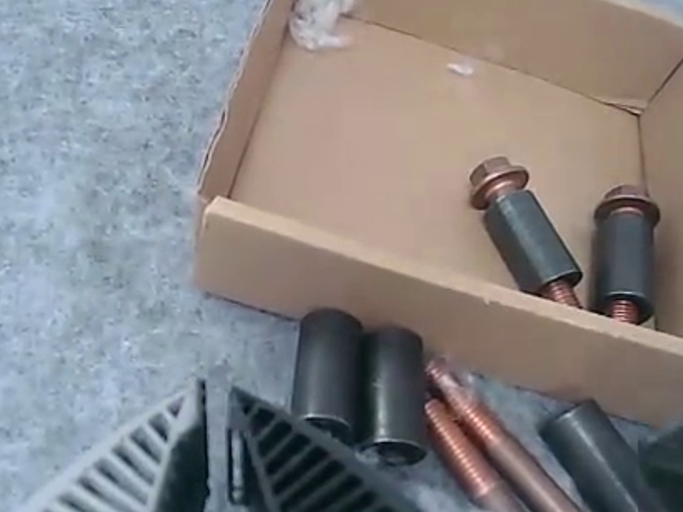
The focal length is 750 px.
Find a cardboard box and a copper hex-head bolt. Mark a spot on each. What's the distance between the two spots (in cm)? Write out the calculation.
Cardboard box: pixel (334, 184), depth ≈ 25.5 cm
Copper hex-head bolt: pixel (527, 239), depth ≈ 24.1 cm
Offset in the image plane ≈ 6.4 cm
Depth offset = 25.5 - 24.1 = 1.4 cm
Straight-line distance = √(offset in the image plane² + depth offset²) = √(6.4² + 1.4²) = 6.6 cm
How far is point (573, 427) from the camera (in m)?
0.210
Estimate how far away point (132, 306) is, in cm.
21.7
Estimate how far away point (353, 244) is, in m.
0.191
